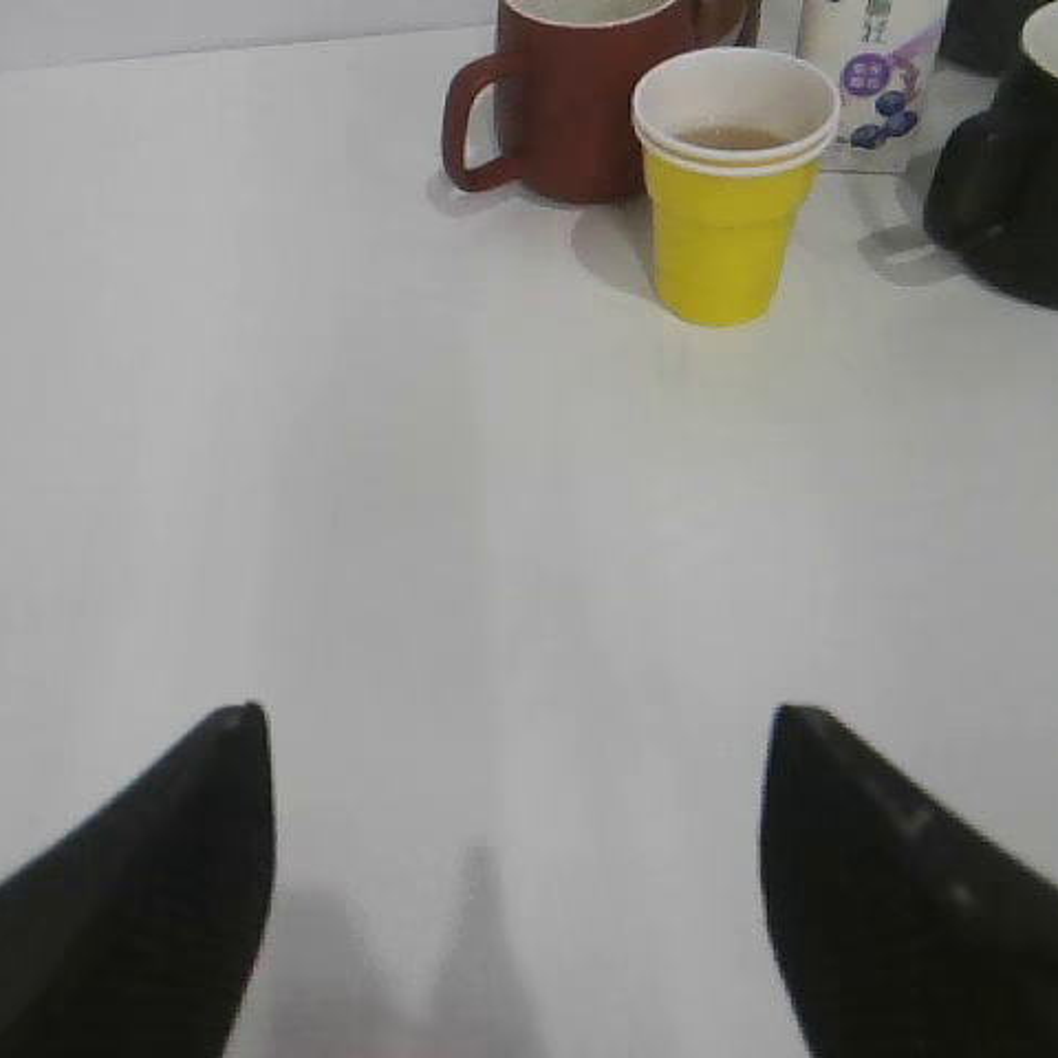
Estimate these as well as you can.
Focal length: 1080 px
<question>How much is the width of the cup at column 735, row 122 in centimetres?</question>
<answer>Around 5.7 cm</answer>
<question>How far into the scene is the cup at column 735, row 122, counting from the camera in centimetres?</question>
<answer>Around 40.3 cm</answer>
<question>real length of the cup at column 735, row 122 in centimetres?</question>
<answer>Around 9.9 cm</answer>
